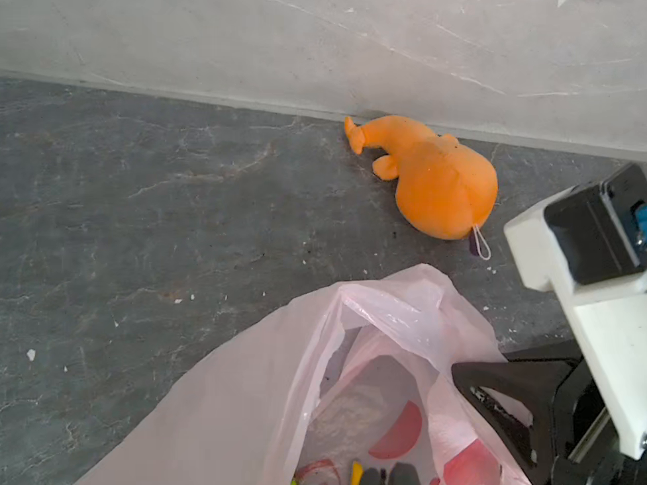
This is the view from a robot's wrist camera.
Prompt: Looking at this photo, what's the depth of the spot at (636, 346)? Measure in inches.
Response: Close to 5.7in.

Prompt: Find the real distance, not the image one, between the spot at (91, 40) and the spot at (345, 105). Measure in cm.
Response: Just about 32.3cm.

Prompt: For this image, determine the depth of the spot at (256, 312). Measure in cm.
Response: The depth is 49.5cm.

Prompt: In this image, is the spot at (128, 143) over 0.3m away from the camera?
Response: Yes.

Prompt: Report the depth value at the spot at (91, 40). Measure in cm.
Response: Roughly 59.7cm.

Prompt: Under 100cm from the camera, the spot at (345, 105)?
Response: Yes.

